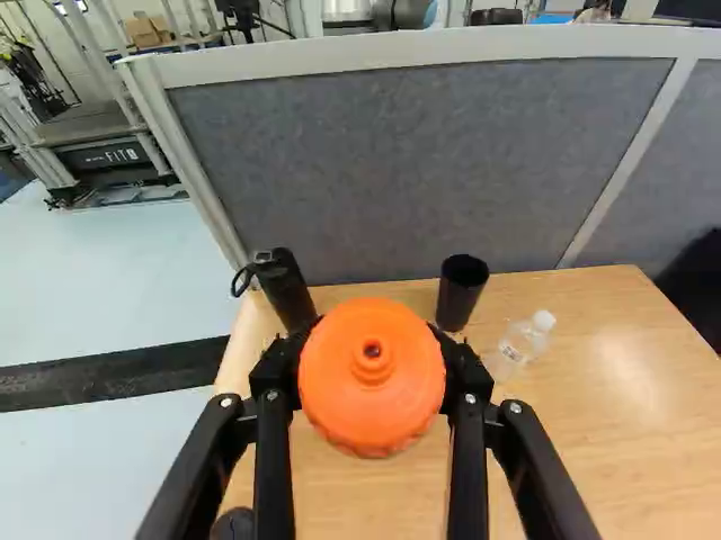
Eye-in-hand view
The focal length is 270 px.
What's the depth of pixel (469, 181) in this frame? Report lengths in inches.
21.9 in

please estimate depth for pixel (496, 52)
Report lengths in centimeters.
40.1 cm

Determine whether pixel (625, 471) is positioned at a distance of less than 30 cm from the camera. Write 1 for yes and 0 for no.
0

